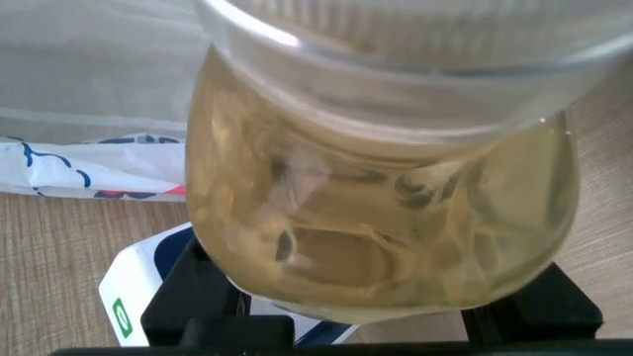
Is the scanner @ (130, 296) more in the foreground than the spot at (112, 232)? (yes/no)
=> Yes.
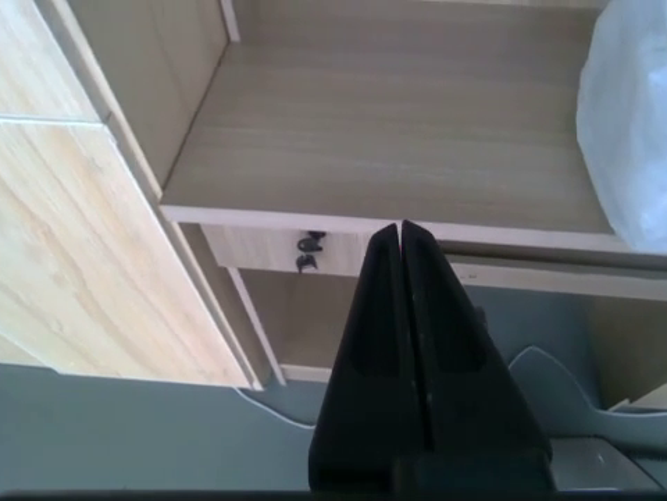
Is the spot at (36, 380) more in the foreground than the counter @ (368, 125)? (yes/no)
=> No.
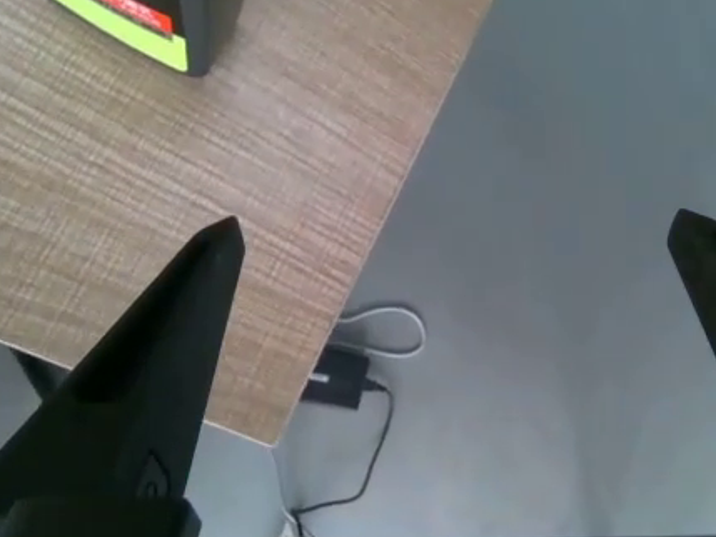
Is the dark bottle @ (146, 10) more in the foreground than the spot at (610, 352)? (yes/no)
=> Yes.
